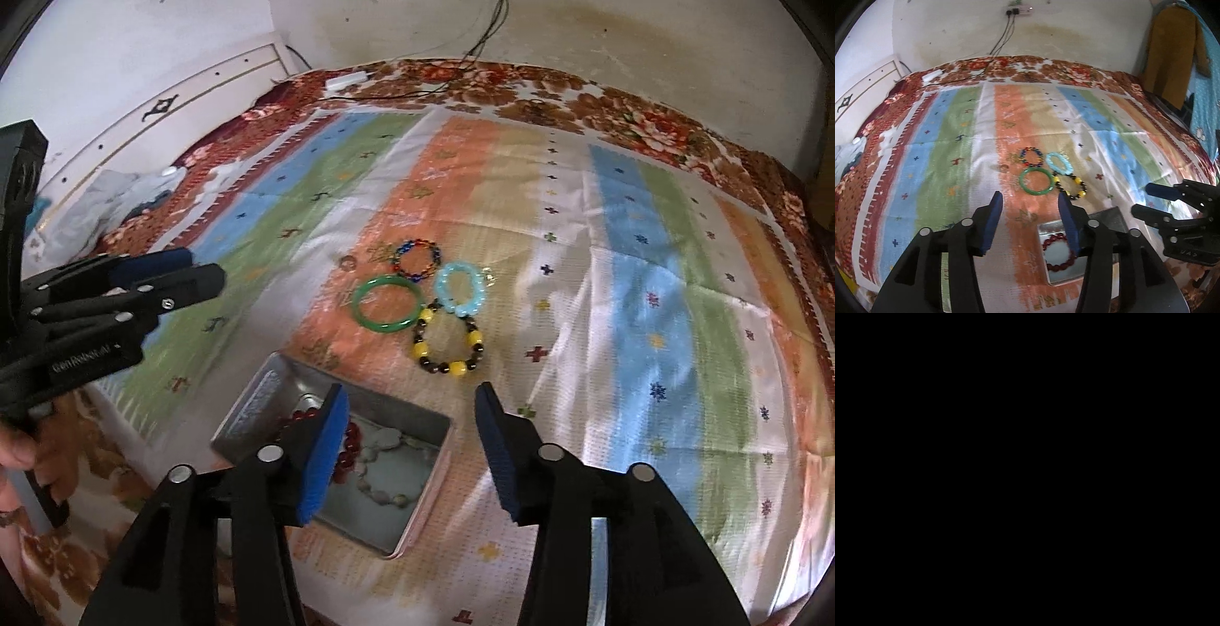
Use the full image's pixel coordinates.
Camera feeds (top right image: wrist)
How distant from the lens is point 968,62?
2.603 ft

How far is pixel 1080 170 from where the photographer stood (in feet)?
1.131

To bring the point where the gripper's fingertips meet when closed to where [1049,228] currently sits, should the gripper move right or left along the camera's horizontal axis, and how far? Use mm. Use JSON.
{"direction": "right", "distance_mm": 28}

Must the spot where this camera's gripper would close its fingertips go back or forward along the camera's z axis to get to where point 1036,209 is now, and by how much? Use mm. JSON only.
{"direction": "forward", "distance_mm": 138}

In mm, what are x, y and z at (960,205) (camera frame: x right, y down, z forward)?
(-132, 87, 250)

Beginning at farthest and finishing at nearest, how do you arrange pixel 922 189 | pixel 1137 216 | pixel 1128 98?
1. pixel 1128 98
2. pixel 922 189
3. pixel 1137 216

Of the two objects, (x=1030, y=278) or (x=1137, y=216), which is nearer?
(x=1137, y=216)

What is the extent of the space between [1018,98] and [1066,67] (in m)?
0.562

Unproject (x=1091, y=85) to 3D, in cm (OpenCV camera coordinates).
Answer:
(39.5, -47.1, 81.6)

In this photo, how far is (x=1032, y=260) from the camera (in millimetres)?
201

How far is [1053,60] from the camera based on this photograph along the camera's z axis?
86.4 cm

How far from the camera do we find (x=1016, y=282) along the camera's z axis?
0.169 m

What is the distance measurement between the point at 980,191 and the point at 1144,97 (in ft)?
4.180

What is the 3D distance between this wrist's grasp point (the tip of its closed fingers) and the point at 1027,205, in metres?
0.152

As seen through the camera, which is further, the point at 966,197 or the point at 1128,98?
the point at 1128,98

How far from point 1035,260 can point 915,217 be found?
24.2cm

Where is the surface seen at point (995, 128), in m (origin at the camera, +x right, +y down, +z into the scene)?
(-0.103, -0.090, 0.424)

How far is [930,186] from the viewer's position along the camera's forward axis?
0.873ft

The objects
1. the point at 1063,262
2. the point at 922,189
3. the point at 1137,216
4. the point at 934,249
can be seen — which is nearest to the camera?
the point at 934,249

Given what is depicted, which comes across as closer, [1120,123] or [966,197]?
[966,197]

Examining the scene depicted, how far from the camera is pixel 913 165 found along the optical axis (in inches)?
11.62

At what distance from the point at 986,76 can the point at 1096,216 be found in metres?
0.833

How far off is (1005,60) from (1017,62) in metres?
0.080

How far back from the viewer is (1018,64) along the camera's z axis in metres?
0.827

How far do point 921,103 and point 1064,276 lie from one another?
796 millimetres

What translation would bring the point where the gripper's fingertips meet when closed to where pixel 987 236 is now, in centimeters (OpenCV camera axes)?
(-2.3, 0.7, -6.1)

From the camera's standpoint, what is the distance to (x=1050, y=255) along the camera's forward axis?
0.206m
